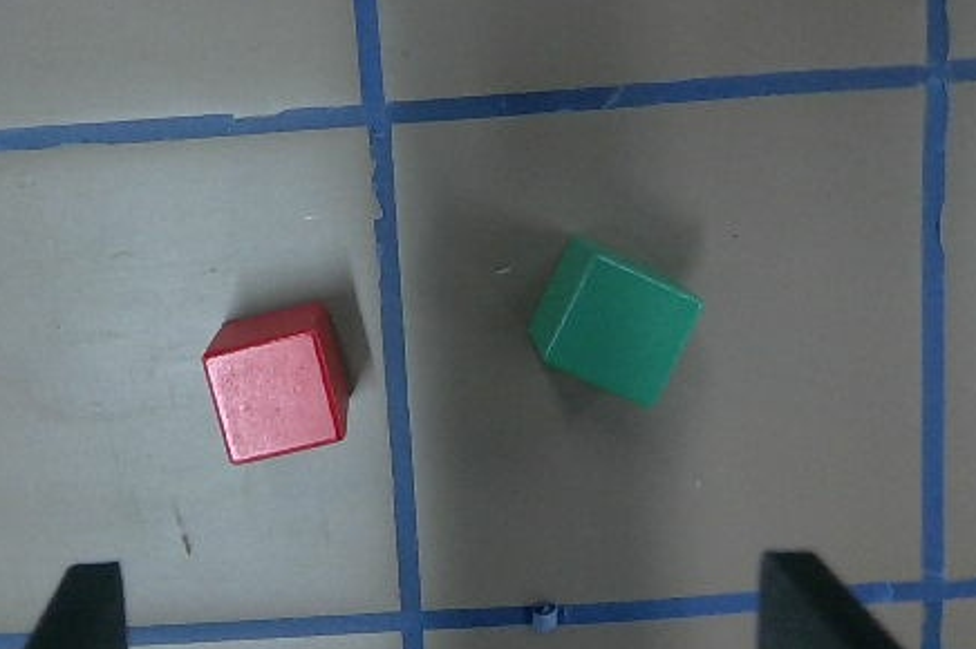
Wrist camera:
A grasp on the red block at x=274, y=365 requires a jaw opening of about 5.6 cm.
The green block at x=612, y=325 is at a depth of 43.0 cm.
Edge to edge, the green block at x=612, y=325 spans 6.2 cm.
